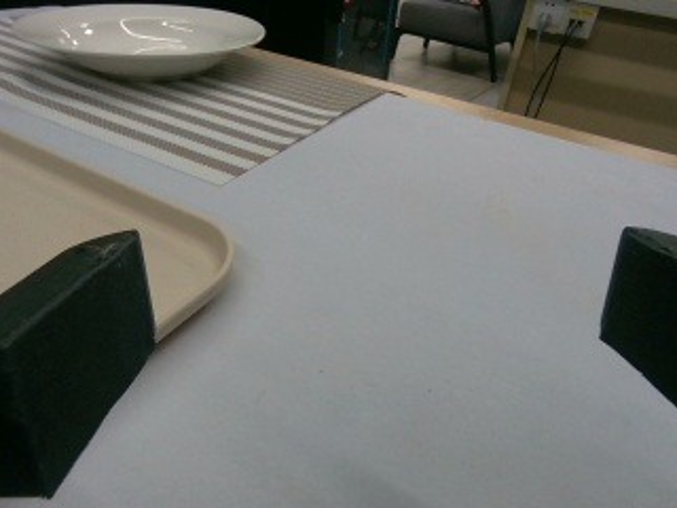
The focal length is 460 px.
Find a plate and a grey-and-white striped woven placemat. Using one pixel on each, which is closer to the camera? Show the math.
Plate: pixel (132, 41), depth ≈ 46.7 cm
Grey-and-white striped woven placemat: pixel (208, 121), depth ≈ 34.2 cm
Comparison: 34.2 < 46.7
Closer: grey-and-white striped woven placemat
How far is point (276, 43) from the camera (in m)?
1.36
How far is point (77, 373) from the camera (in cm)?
6.4
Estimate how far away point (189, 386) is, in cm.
15.9
